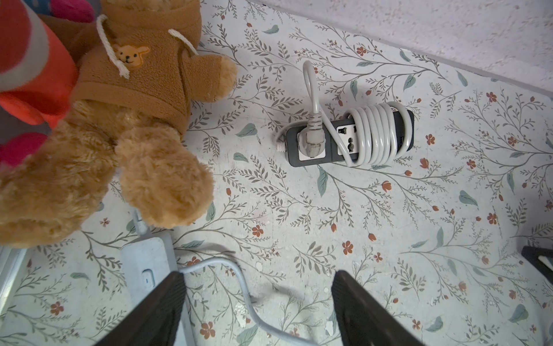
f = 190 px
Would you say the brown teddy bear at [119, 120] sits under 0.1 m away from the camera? No.
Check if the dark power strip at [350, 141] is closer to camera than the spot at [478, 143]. Yes.
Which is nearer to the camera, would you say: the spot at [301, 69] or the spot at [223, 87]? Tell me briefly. It's the spot at [223, 87].
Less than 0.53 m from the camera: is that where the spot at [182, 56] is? Yes.
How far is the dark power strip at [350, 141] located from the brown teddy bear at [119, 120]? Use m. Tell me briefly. roughly 0.244 m
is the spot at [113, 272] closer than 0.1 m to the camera No.
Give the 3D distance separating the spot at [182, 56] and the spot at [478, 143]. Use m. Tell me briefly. 0.436 m
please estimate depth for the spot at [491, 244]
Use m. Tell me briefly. 0.272 m from the camera.
